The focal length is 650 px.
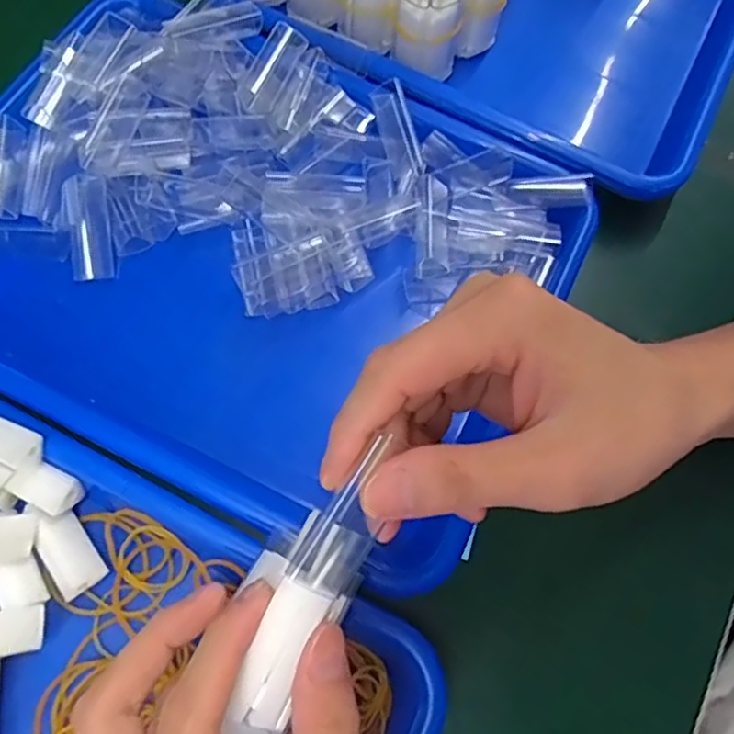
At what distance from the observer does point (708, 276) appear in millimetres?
382

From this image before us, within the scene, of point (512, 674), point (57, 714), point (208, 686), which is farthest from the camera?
point (512, 674)

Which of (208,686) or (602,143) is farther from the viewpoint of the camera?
(602,143)

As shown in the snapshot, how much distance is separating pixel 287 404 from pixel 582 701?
0.21m

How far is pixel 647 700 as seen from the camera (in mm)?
334

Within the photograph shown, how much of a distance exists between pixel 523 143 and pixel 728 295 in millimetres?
150

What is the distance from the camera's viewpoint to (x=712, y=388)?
23.4 cm

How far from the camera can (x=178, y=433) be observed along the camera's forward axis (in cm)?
32.9

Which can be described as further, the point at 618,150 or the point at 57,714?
the point at 618,150

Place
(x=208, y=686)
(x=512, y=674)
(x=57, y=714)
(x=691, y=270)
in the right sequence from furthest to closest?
(x=691, y=270) → (x=512, y=674) → (x=57, y=714) → (x=208, y=686)

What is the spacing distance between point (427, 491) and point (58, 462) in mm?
187

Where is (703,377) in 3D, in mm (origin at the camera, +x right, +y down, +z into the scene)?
(123, 3, 236)

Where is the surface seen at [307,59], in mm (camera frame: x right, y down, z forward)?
(-35, -181, 367)

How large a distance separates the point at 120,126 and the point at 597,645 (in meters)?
0.38

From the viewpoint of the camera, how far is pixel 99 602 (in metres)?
0.30

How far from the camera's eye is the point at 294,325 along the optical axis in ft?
1.15

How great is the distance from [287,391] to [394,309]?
0.07m

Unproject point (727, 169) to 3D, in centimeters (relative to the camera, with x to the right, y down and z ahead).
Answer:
(22.8, -12.6, 40.0)

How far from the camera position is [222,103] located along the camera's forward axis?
354 millimetres

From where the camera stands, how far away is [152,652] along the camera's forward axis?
21.9 cm

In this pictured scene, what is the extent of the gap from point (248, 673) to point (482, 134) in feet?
0.97

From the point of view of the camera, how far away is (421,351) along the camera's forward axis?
7.76 inches

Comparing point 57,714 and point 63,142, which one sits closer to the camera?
point 57,714
